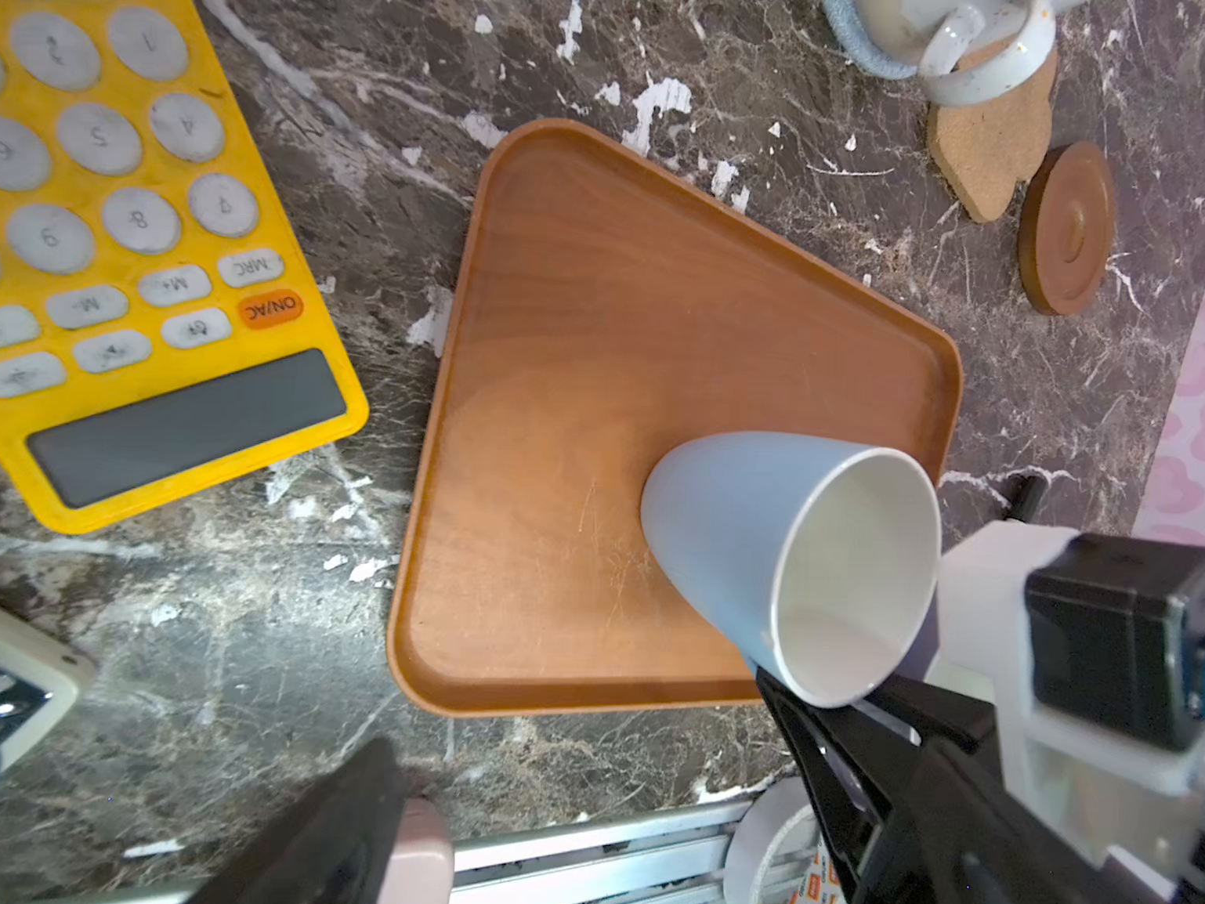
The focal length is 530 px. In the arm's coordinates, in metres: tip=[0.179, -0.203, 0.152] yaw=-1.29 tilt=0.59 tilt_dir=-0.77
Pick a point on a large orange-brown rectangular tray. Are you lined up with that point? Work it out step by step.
Large orange-brown rectangular tray: pixel (649, 327)
Where the gripper would land: (471, 545)
Error right in the picture ~ 0.081 m
Error up in the picture ~ 0.083 m
Picture right, in the arm's axes = (cos(yaw), sin(yaw)) = (cos(-1.29), sin(-1.29)) = (0.277, -0.961)
Picture up, in the arm's axes = (-sin(yaw), cos(yaw)) = (0.961, 0.277)
Move = error right * picture right + error up * picture up = 0.081 * (0.277, -0.961) + 0.083 * (0.961, 0.277) = (0.102, -0.055) m
Target = tip + move = (0.179, -0.203) + (0.102, -0.055) = (0.281, -0.258) m
Distance to move = sqrt(0.102**2 + (-0.055)**2) = 0.116 m
Lined up (within 0.02 m)? 0.116 >= 0.02, so no
